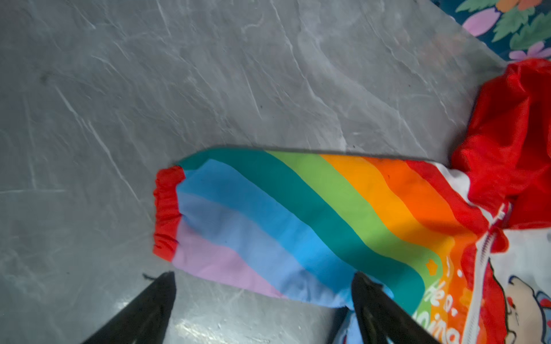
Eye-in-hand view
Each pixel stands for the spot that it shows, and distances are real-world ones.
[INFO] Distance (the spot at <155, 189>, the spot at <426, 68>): 41.4 centimeters
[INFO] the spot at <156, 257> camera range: 17.4 centimeters
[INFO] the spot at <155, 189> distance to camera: 17.3 centimeters
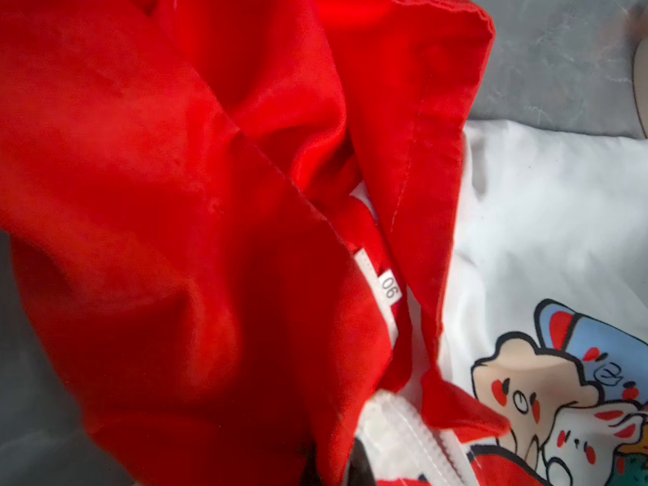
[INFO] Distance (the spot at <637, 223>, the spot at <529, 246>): 13.4 centimeters
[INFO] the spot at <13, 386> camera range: 10.4 centimeters
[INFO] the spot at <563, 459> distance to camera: 19.0 centimeters
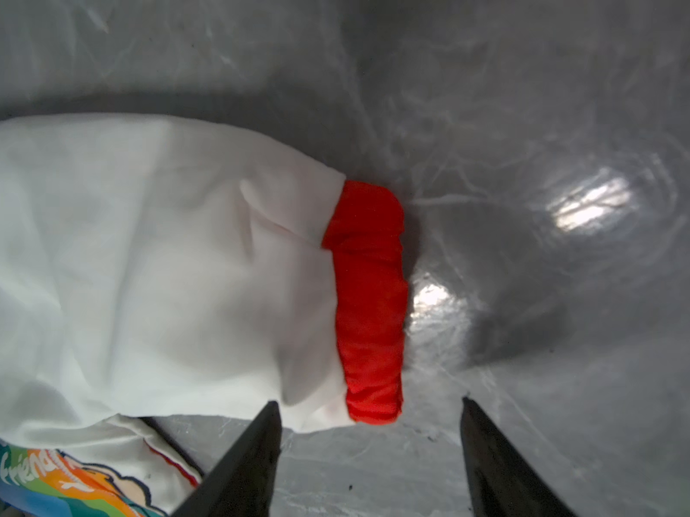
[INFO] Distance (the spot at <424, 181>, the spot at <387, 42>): 3.4 centimeters
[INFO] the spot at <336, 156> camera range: 8.9 centimeters
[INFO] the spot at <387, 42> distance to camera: 7.2 centimeters
